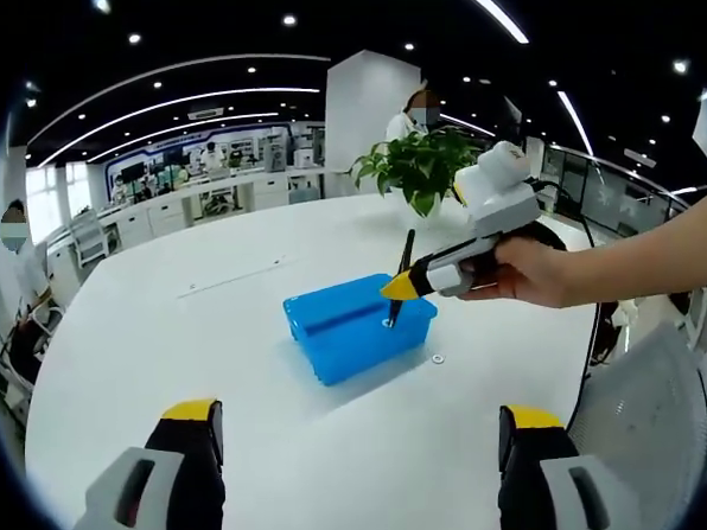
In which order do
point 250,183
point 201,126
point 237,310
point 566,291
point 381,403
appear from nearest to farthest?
point 566,291 → point 381,403 → point 237,310 → point 250,183 → point 201,126

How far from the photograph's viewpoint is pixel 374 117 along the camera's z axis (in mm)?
2644

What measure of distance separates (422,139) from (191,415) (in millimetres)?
766

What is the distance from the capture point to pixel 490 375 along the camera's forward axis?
0.257 m

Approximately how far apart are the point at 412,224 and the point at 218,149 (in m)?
5.114

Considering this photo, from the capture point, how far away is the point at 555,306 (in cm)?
17.4

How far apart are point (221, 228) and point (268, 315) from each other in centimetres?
60.0

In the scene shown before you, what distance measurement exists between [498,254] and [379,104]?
3.105 m

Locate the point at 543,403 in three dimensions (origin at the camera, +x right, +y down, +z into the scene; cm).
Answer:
(23.1, 16.4, 20.1)

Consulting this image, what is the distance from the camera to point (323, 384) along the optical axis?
258mm

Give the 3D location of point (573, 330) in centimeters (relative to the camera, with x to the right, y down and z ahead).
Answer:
(40.2, 11.0, 31.3)

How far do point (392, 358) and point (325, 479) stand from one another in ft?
0.559

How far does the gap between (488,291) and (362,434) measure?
7.60 inches

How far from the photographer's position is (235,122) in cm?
445.7

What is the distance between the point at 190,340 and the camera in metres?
0.309

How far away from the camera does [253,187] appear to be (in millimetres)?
2411

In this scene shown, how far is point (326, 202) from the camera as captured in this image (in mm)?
1104

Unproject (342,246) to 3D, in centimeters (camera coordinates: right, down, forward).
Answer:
(-2.8, -4.8, 62.8)

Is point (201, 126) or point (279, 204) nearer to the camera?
point (279, 204)

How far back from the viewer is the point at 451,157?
2.032 ft

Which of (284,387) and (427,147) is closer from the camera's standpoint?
(284,387)

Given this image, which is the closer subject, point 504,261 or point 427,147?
point 504,261

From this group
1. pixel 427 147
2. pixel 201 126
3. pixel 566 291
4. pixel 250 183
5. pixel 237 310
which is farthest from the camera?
pixel 201 126
